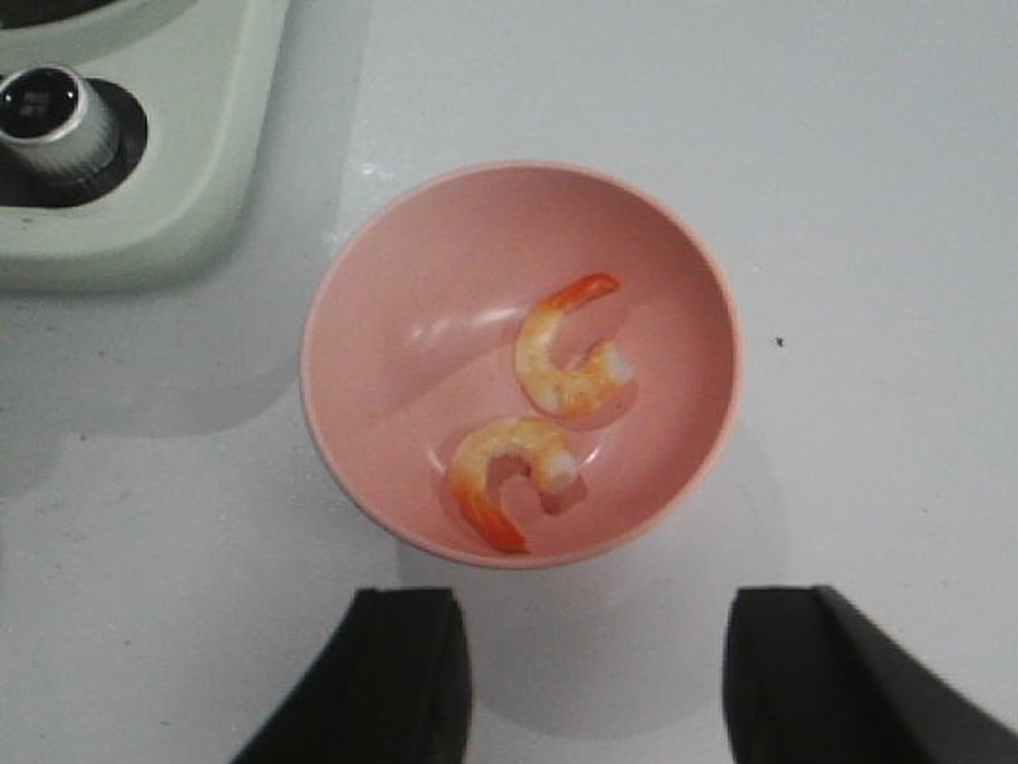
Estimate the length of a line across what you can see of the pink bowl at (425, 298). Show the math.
Actual size: about 13.2 cm
Edge pixels: (302, 364), (737, 364)
Size in pixels = 737 - 302 = 435 px
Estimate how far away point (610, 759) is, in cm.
28.7
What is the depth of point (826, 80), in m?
0.381
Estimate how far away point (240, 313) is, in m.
0.344
